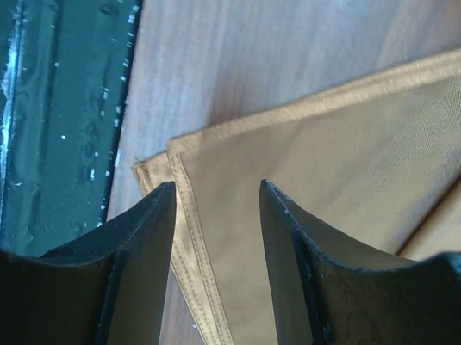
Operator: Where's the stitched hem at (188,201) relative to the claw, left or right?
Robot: left
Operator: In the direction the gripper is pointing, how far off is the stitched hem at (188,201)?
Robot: 26 millimeters
